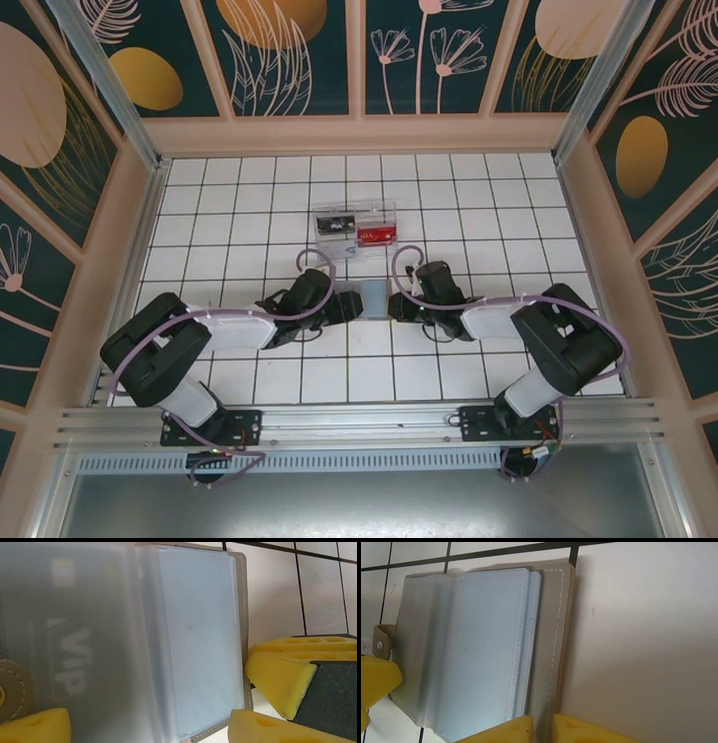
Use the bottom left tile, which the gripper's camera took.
Please give the horizontal and the vertical move that line up the jaws with the credit card @ (61, 644).
Answer: 3.3 centimeters left, then 2.3 centimeters up.
What is the Euclidean distance from the gripper fingertips to the card holder @ (100, 630)?
Answer: About 4.0 centimeters.
Depth estimate for the credit card @ (61, 644), please.
Answer: About 9.7 centimeters.
